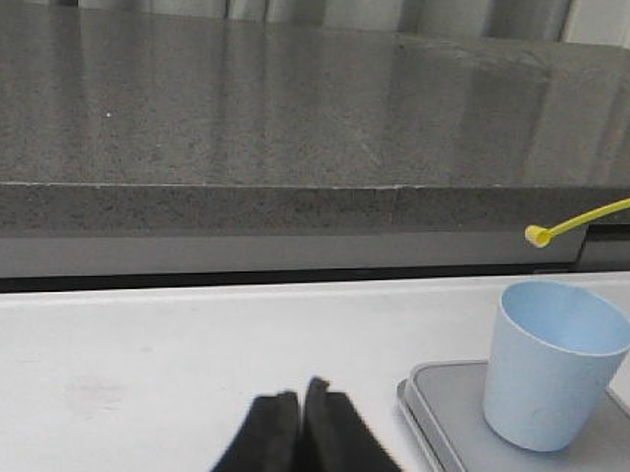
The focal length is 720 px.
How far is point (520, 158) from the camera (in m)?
0.715
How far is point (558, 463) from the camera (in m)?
0.432
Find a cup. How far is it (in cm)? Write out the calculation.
Pixel: (549, 388)
Edge pixels: (537, 451), (573, 286)
Apparent size = √((573 − 537)² + (451 − 286)²) = 169 px
Physical size ≈ 10.2 cm
Distance = focal length × physical size ÷ apparent size = 720 × 10.2 ÷ 169 = 43.5 cm
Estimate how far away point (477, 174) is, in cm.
66.4
